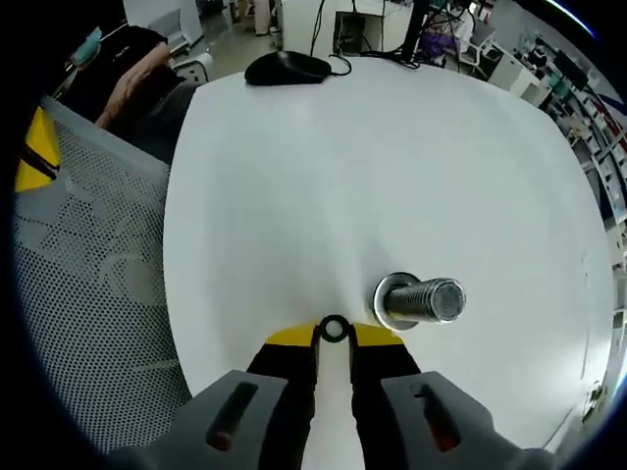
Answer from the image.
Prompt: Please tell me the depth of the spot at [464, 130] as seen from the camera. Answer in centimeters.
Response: 18.3 centimetres

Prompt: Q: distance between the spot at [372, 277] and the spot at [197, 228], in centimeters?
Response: 13.7 centimetres

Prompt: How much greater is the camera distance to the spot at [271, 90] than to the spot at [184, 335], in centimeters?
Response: 8.2 centimetres

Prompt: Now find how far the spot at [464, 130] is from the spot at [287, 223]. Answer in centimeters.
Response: 24.2 centimetres

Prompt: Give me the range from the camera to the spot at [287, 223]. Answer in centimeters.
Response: 14.7 centimetres

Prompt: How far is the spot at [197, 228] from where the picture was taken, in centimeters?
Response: 14.8 centimetres

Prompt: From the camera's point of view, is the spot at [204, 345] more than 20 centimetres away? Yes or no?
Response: No

